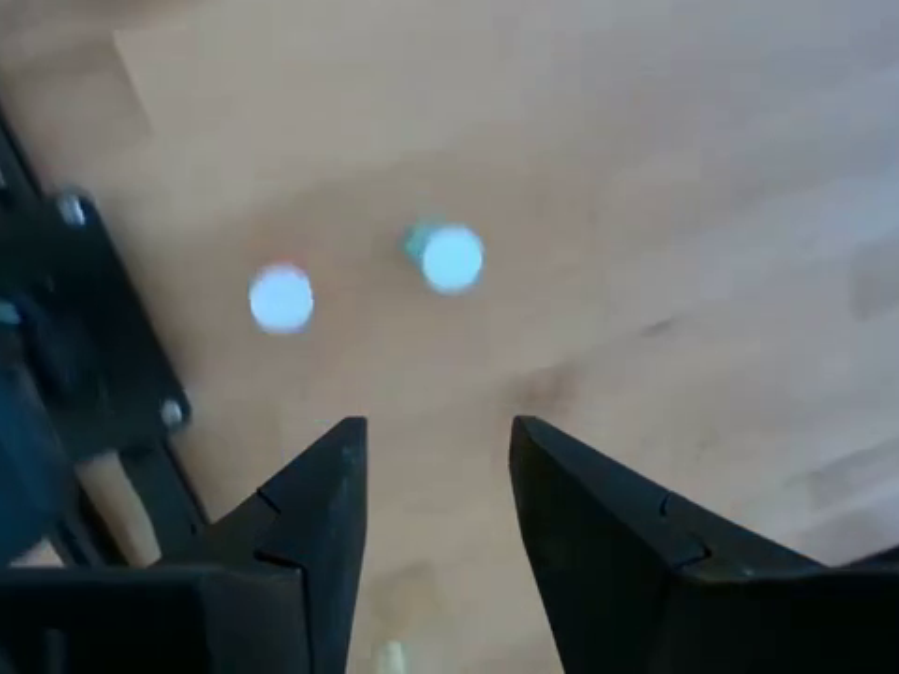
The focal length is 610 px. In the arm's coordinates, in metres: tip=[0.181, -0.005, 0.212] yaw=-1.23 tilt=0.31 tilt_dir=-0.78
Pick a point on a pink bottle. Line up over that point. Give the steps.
Pink bottle: pixel (281, 296)
Spot straight below the gripper: (295, 310)
Error right in the picture ≈ -0.005 m
Error up in the picture ≈ 0.006 m
Picture right, in the arm's axes = (cos(yaw), sin(yaw)) = (cos(-1.23), sin(-1.23)) = (0.334, -0.942)
Picture up, in the arm's axes = (-sin(yaw), cos(yaw)) = (0.942, 0.334)
Move = error right × picture right + error up × picture up = -0.005 × (0.334, -0.942) + 0.006 × (0.942, 0.334) = (0.004, 0.007) m
Target = tip + move = (0.181, -0.005) + (0.004, 0.007) = (0.185, 0.002) m
Distance to move = √(0.004² + 0.007²) = 0.008 m
Lined up to begin with (within 0.02 m)? 0.008 < 0.02, so yes
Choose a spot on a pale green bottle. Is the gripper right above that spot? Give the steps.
Pale green bottle: pixel (450, 257)
Spot straight below the gripper: (295, 310)
Error right in the picture ≈ 0.065 m
Error up in the picture ≈ 0.022 m
Picture right, in the arm's axes = (cos(yaw), sin(yaw)) = (cos(-1.23), sin(-1.23)) = (0.334, -0.942)
Picture up, in the arm's axes = (-sin(yaw), cos(yaw)) = (0.942, 0.334)
Move = error right × picture right + error up × picture up = 0.065 × (0.334, -0.942) + 0.022 × (0.942, 0.334) = (0.042, -0.054) m
Target = tip + move = (0.181, -0.005) + (0.042, -0.054) = (0.223, -0.059) m
Distance to move = √(0.042² + (-0.054)²) = 0.068 m
Lined up (within 0.02 m)? 0.068 ≥ 0.02, so no
